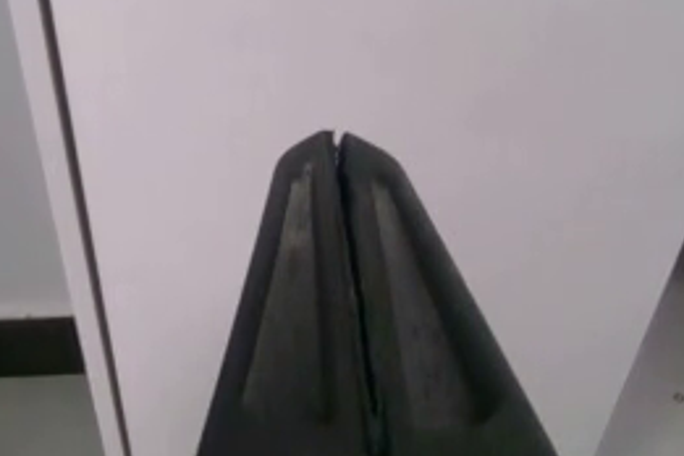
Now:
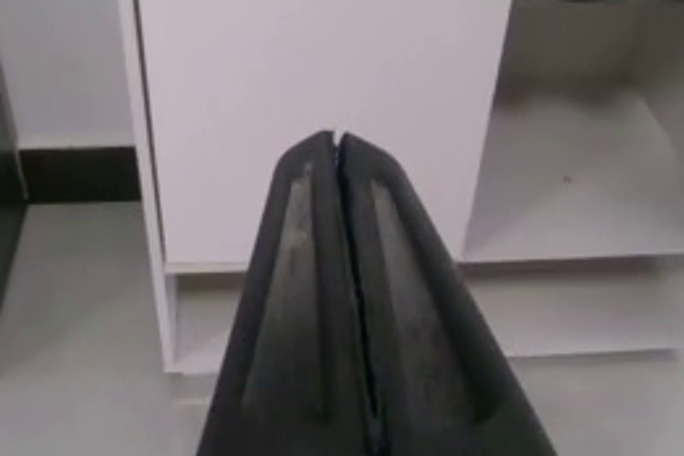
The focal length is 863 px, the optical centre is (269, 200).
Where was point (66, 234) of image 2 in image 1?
[25, 425]
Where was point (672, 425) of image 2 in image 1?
out of view
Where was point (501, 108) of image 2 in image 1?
hidden
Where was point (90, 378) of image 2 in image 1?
out of view
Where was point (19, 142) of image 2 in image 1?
out of view
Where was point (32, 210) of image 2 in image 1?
out of view
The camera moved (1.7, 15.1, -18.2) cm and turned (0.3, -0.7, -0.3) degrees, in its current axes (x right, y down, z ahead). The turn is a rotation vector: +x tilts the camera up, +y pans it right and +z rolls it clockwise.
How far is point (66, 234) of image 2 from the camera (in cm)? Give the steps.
Same point in image 1: (25, 425)
Lens distortion: small
With the camera's turn undone = (25, 425) rotated by (-0.3, 0.7, 0.3) degrees = (35, 428)
Shift in y = 428 − 234 = 194 px
Pixels from centre = 428 − 200 = 228 px
Depth = (focal length × move down − pixels from centre × move ahead) ÷ shift = (863 × 15.1 − 228 × (-18.2)) ÷ 194 = (13031.3 − (-4149.6)) ÷ 194 = 17180.9 ÷ 194 = 88.6 cm
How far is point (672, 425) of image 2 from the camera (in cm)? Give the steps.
Same point in image 1: out of view, so can't triangulate
Depth ≈ 70.6 cm
